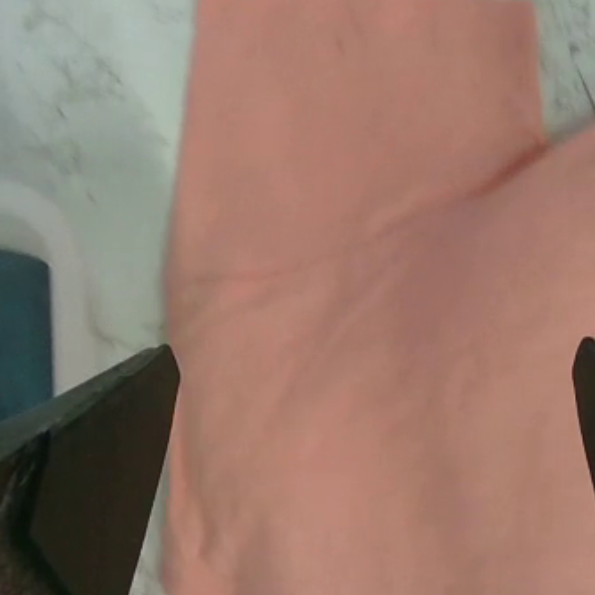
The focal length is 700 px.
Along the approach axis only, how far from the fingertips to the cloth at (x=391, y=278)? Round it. About 15 centimetres.
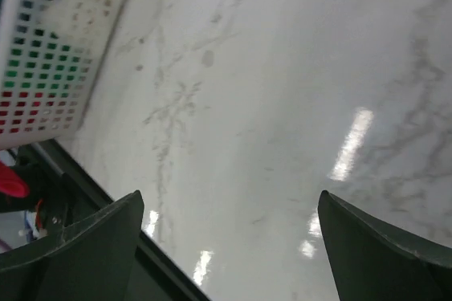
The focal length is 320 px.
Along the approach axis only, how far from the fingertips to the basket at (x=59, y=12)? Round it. About 19 centimetres.
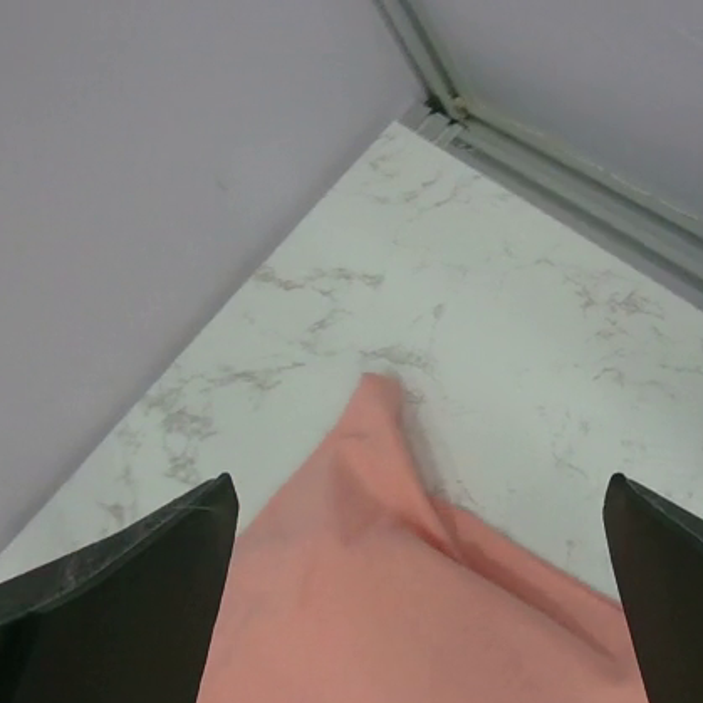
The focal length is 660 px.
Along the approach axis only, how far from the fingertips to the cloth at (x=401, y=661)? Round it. About 7 centimetres.
